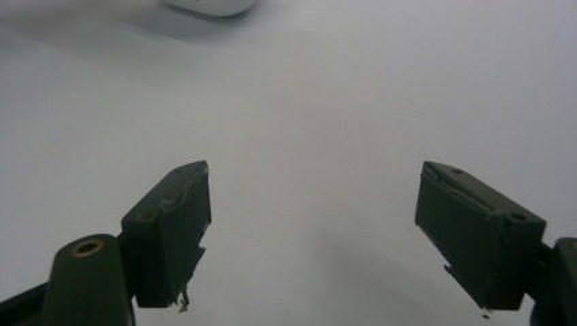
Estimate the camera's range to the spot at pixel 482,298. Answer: 2.8 in.
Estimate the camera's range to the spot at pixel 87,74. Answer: 9.1 in.
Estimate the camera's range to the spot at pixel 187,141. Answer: 7.3 in.
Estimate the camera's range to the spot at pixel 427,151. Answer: 6.7 in.
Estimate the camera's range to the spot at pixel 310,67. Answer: 8.5 in.
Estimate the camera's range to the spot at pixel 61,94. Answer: 8.6 in.
